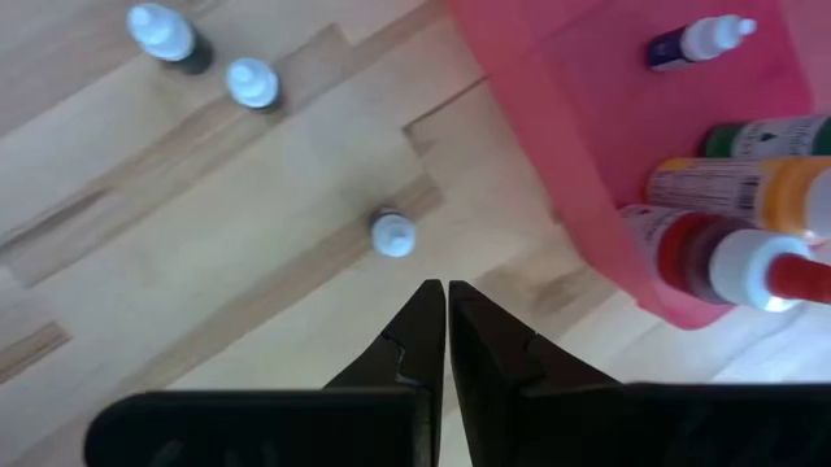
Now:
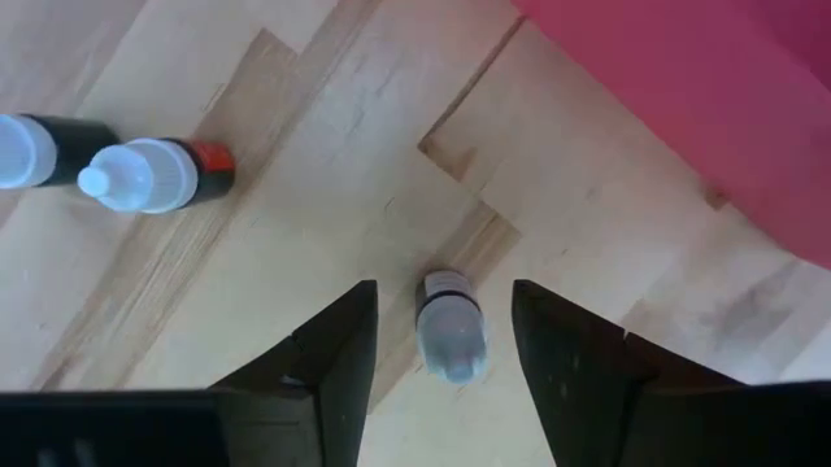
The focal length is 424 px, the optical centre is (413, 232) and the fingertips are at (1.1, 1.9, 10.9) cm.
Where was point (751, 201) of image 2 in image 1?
[573, 225]
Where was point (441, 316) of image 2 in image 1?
[390, 224]
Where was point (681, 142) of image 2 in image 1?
[544, 176]
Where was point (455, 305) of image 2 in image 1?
[399, 220]
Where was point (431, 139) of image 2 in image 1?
[411, 127]
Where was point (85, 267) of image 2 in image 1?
[149, 128]
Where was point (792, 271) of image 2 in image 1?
[583, 273]
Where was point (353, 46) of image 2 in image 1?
[384, 56]
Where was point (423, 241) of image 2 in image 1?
[386, 186]
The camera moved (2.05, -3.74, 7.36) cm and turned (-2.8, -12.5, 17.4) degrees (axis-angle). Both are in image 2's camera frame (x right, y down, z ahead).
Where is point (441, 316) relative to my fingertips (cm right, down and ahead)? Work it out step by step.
In image 1: (390, 224)
Lens distortion: small
With the camera's turn undone = (390, 224) rotated by (2.8, 12.5, -17.4) degrees = (477, 196)
Disparity in y = 196 - 316 = -120 px
Pixels from centre = 196 - 232 = -36 px
Depth = (focal length * move down - pixels from centre * move ahead) / disparity = (424 * (-3.74) - (-36) * 7.36) / (-120) = (-1585.76 - (-264.96)) / (-120) = -1320.8 / (-120) = 11.0 cm
Right of the camera = (x - centre x) * depth / focal length = (441 - 413) * 11.0 / 424 = 0.7 cm
Down from the camera = (y - centre y) * depth / focal length = (316 - 232) * 11.0 / 424 = 2.2 cm
Offset = (right, down, depth) - fingertips = (0.7, 2.2, 11.0) - (1.1, 1.9, 10.9) = (-0.4, 0.3, 0.1) cm
Would the fingertips close on that exact spot? yes
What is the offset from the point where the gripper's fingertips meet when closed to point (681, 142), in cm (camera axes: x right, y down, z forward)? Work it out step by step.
In image 1: (544, 176)
Lens distortion: small
With the camera's turn undone = (544, 176) rotated by (2.8, 12.5, -17.4) degrees = (625, 93)
Disparity in x = 625 - 681 = -56 px
Pixels from centre = 625 - 413 = 212 px
Depth = (focal length * move right - pixels from centre * move ahead) / disparity = (424 * 2.05 - 212 * 7.36) / (-56) = (869.2 - 1560.32) / (-56) = -691.12 / (-56) = 12.3 cm
Right of the camera ~ 7.9 cm
Down from the camera ~ -2.7 cm
Offset = (right, down, depth) - fingertips = (7.9, -2.7, 12.3) - (1.1, 1.9, 10.9) = (6.8, -4.6, 1.4) cm
Would the fingertips close on that exact spot? no
